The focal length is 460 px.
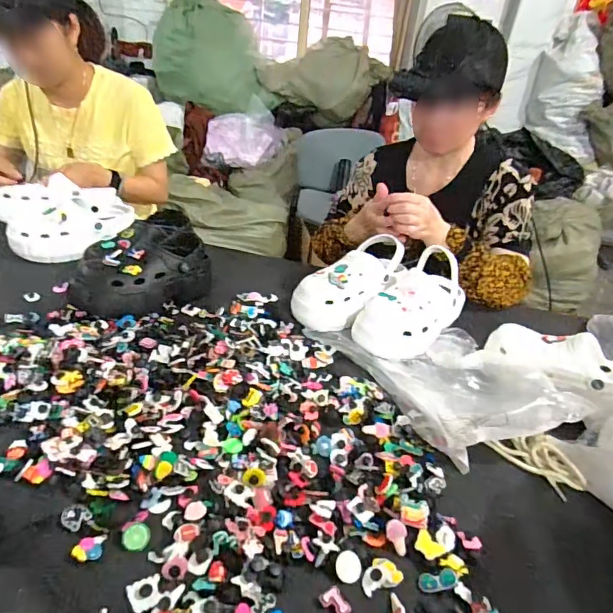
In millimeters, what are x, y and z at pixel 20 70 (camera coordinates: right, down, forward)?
(-602, -498, 962)

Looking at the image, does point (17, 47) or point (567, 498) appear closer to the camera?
point (567, 498)

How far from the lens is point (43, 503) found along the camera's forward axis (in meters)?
0.486

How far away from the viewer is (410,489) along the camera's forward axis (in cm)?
53.7

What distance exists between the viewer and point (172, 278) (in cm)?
79.6

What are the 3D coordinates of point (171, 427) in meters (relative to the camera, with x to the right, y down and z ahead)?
(-0.172, 0.154, 0.581)

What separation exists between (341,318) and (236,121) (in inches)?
89.43

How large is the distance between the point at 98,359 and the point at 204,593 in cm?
35.2

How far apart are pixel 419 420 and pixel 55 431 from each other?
0.473 m

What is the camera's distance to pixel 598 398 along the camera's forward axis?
2.064 feet

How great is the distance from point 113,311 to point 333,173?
195.9cm

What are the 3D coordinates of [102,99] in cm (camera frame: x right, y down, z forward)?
(-49.2, -49.8, 109.8)

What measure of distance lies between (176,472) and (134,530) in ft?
0.234

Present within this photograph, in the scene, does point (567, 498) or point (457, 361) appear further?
point (457, 361)

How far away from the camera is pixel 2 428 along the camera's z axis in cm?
56.0

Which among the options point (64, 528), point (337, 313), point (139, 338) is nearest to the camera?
point (64, 528)

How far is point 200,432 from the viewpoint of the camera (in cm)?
59.0

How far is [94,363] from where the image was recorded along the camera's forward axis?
0.636 meters

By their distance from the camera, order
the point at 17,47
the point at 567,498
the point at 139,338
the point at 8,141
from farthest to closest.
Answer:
the point at 8,141, the point at 17,47, the point at 139,338, the point at 567,498

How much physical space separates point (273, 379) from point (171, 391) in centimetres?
14.3

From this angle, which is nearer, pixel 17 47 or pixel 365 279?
pixel 365 279

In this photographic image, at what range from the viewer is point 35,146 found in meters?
1.133

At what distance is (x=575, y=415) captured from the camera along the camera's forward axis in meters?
0.578
